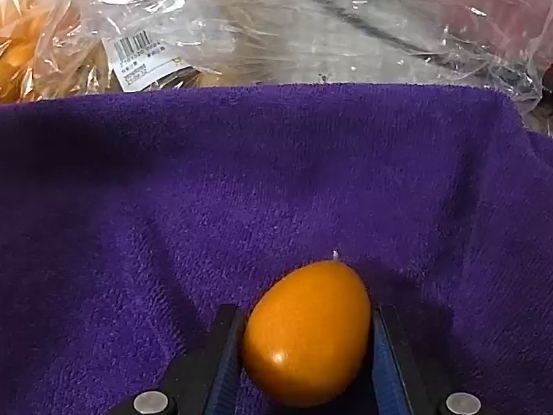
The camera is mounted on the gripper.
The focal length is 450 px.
<question>Is the smooth egg-shaped yellow-orange fruit @ (304,345)'s width under 50 mm?
A: No
B: Yes</question>
<answer>B</answer>
<question>Depth-wise, which is further back, the purple towel @ (88,232) or the smooth egg-shaped yellow-orange fruit @ (304,345)?
A: the smooth egg-shaped yellow-orange fruit
B: the purple towel</question>
<answer>B</answer>
<question>Length of the straight line joining the smooth egg-shaped yellow-orange fruit @ (304,345) and the purple towel @ (88,232)?
A: 102 mm
B: 171 mm</question>
<answer>A</answer>
